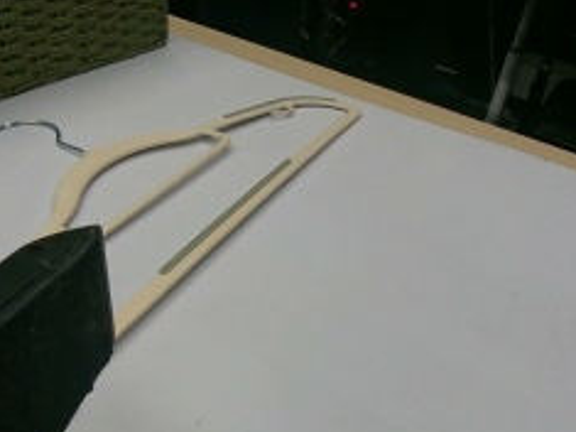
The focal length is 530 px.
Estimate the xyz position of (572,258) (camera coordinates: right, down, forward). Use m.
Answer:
(0.188, 0.028, 0.341)

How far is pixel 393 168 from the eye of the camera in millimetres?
418

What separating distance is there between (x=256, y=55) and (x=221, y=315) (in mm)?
414

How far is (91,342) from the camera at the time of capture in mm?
82

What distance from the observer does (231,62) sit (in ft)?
1.884

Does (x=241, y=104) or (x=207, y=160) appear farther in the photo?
(x=241, y=104)

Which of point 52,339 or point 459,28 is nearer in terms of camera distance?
point 52,339

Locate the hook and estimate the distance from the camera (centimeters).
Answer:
(50,126), 42.0 centimeters

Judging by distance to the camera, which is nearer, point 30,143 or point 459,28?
point 30,143

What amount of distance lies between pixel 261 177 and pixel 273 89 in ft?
0.542

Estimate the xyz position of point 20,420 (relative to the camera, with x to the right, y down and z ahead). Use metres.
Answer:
(-0.032, 0.025, 0.066)

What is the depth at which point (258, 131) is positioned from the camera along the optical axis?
45.0 centimetres

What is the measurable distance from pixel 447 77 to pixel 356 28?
394mm

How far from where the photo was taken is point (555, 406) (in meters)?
0.246

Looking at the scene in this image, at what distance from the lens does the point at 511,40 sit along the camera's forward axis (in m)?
1.707

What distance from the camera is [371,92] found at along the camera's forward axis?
56.6 centimetres

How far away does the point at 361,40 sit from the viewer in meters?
2.021

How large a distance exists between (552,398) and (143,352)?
0.647ft
